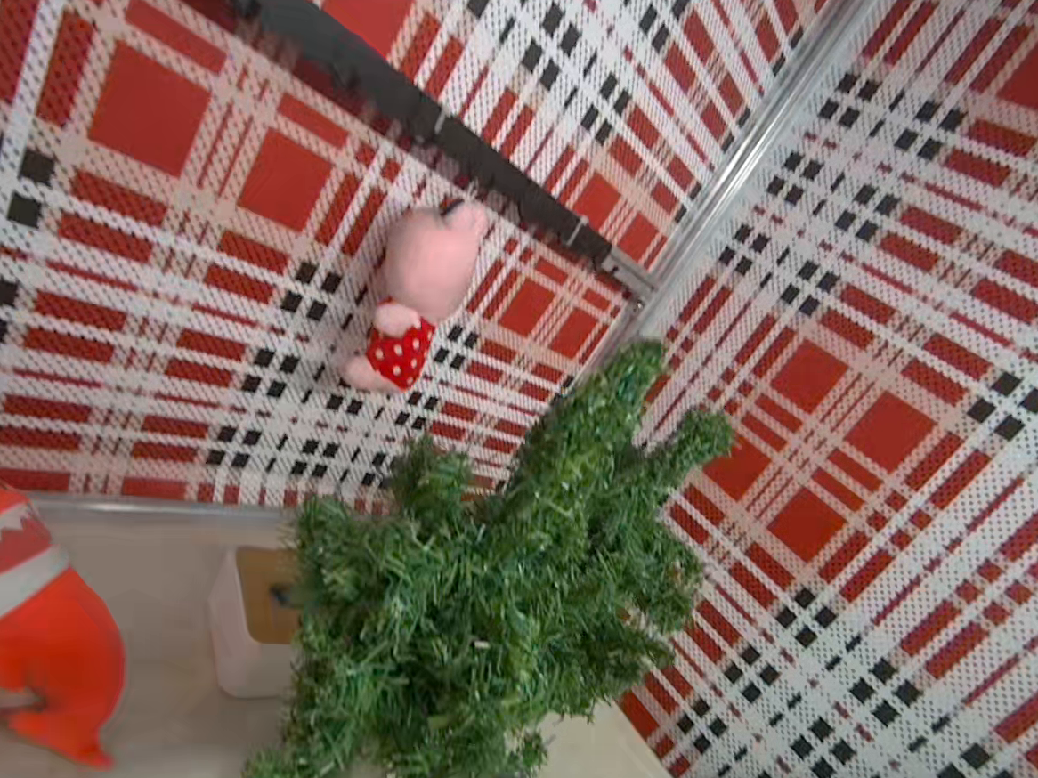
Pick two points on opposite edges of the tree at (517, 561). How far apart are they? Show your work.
Real size ≈ 42.8 cm
Opposite edges: (247, 773), (706, 413)
Size in pixels = √((706 - 247)² + (773 - 413)²) = 583 px
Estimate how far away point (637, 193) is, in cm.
78.5
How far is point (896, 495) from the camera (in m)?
0.712
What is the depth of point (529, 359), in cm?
88.9
